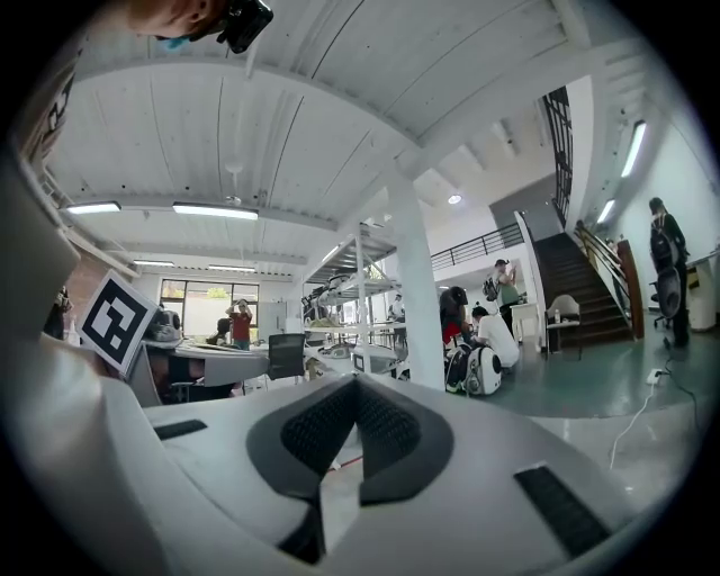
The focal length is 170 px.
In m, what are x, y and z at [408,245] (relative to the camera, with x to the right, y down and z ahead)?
(0.459, -0.370, 1.457)

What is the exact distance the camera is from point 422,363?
1248 millimetres

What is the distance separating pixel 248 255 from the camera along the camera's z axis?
3514 mm

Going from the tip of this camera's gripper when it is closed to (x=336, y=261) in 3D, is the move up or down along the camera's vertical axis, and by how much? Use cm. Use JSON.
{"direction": "up", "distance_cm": 35.3}

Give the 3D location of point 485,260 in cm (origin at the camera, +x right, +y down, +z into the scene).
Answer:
(438.2, -91.8, 498.2)

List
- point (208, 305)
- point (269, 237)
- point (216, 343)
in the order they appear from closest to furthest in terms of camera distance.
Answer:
point (216, 343) < point (269, 237) < point (208, 305)

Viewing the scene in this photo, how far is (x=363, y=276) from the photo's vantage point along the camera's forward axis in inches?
51.88

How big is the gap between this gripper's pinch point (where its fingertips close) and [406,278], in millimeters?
1432

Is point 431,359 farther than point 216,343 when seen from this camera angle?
No

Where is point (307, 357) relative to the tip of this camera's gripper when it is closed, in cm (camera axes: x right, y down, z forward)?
(-71.0, 95.7, 218.9)

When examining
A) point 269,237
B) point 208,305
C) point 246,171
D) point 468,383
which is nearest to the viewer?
point 468,383

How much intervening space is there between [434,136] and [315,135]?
111.2cm

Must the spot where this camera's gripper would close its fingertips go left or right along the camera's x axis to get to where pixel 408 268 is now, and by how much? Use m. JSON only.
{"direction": "right", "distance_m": 0.457}

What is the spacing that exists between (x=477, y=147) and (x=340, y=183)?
511.2cm

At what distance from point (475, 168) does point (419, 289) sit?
617.4 centimetres

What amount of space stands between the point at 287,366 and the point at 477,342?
7.374 ft

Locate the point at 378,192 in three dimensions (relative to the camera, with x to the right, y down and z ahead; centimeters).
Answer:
(25.1, -112.5, 186.4)

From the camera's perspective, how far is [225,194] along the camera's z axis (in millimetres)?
1750

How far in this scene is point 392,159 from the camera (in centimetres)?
160.4

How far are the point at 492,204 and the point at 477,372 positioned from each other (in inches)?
251.43

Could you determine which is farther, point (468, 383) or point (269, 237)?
point (269, 237)

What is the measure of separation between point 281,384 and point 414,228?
294.1 centimetres

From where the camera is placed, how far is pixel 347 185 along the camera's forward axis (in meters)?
1.972

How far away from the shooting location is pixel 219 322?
75.96 inches

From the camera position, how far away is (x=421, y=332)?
4.270ft

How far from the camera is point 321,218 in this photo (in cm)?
263.1
